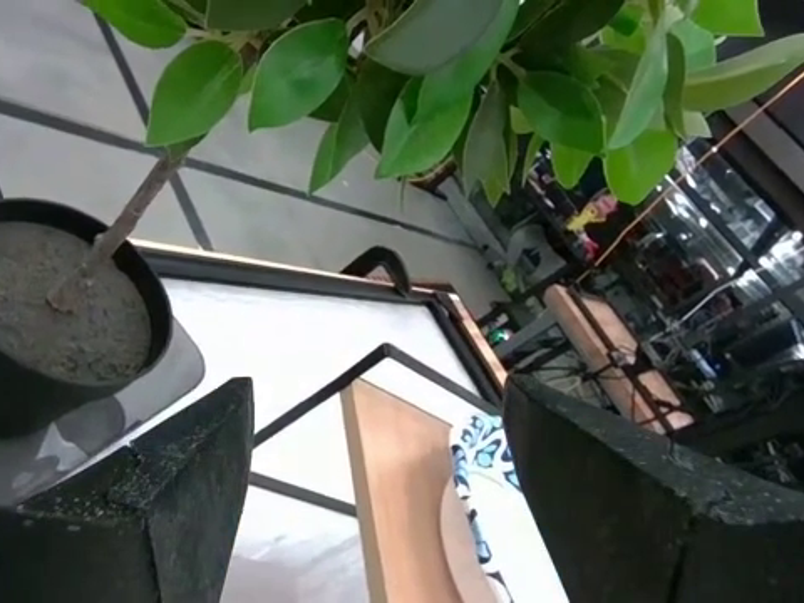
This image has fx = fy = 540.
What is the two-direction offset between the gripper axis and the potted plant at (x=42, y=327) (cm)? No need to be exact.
Left: 16 centimetres, down: 5 centimetres.
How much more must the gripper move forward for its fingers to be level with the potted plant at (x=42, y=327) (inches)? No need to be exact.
6 inches.
